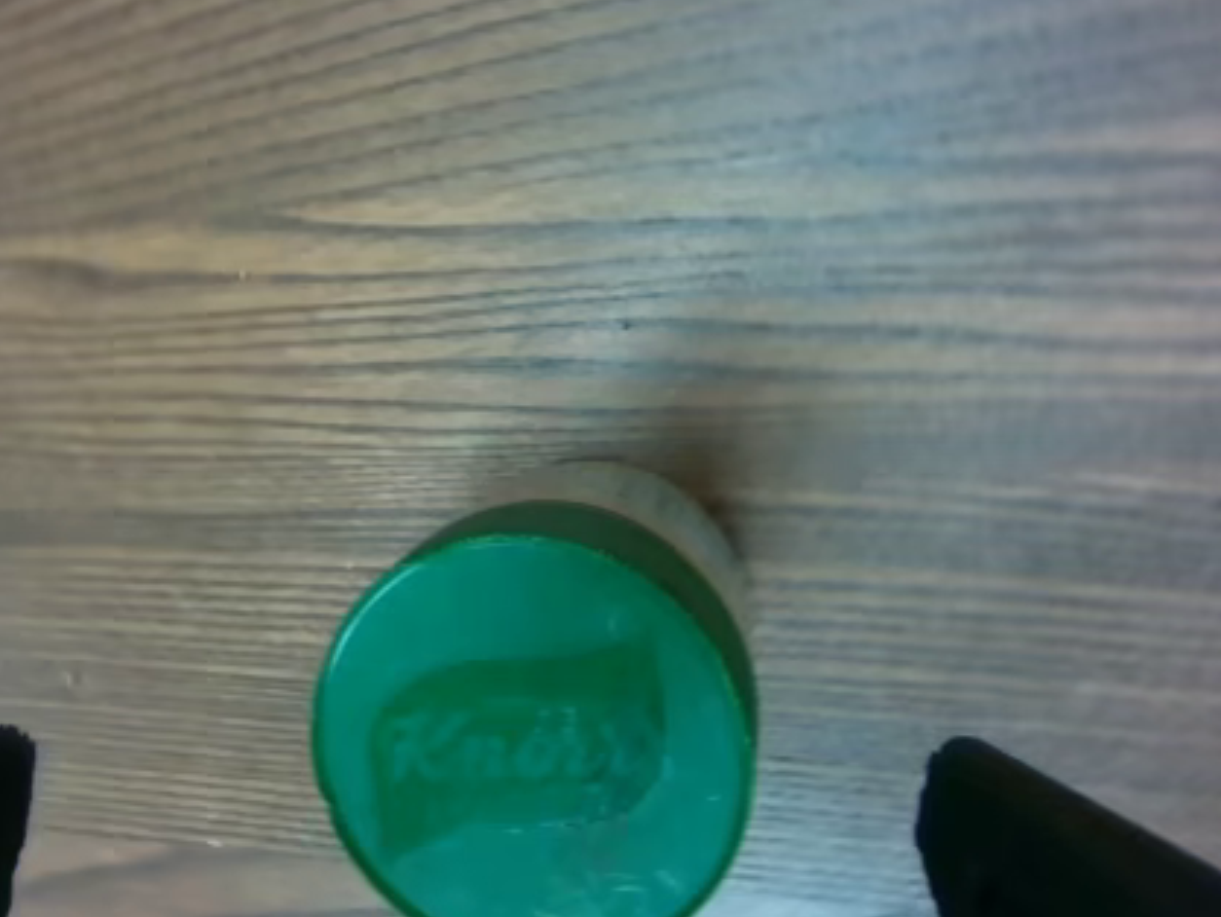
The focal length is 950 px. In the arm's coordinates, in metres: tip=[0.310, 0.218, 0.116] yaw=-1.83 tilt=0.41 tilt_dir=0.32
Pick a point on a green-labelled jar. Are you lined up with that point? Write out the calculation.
Green-labelled jar: at (536, 681)
Spot straight below the gripper: (540, 665)
Error right in the picture ≈ 0.000 m
Error up in the picture ≈ -0.002 m
Picture right, in the arm's axes = (cos(yaw), sin(yaw)) = (cos(-1.83), sin(-1.83)) = (-0.256, -0.967)
Picture up, in the arm's axes = (-sin(yaw), cos(yaw)) = (0.967, -0.256)
Move = error right · picture right + error up · picture up = 0.000 · (-0.256, -0.967) + (-0.002) · (0.967, -0.256) = (-0.002, 0.001) m
New position = tip + move = (0.310, 0.218) + (-0.002, 0.001) = (0.308, 0.219) m
Distance to move = √((-0.002)² + 0.001²) = 0.002 m
Lined up (within 0.02 m)? 0.002 < 0.02, so yes
